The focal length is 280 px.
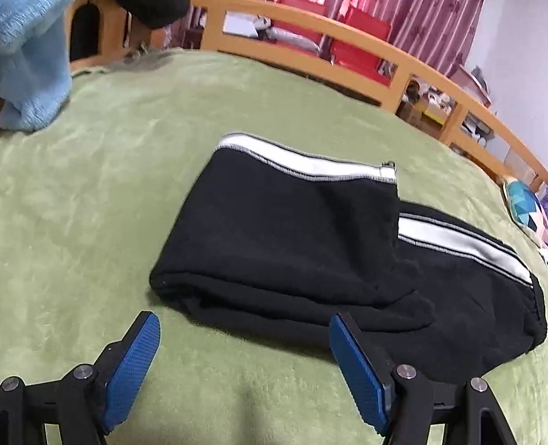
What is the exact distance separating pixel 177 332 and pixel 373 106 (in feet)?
3.04

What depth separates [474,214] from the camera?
58.9 centimetres

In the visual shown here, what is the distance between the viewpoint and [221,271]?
0.20 m

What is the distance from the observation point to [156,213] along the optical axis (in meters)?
0.28

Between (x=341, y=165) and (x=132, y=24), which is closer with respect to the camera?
(x=341, y=165)

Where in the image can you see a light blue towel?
(16, 22)

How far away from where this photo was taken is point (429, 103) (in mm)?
1418

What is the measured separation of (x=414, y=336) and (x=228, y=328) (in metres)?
0.18

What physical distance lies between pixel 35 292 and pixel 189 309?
147mm

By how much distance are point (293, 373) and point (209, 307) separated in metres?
0.09

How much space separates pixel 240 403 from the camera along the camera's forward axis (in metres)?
0.17

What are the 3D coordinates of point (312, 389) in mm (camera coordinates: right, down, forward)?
(34, 133, 194)

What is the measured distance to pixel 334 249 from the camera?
1.019 feet

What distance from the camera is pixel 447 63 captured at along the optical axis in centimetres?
174.9

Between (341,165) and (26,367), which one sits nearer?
(26,367)

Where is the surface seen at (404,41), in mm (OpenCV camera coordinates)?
(1092, -1478, 1706)

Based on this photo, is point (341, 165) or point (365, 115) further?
point (365, 115)

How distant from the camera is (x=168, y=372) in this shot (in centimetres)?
17.1
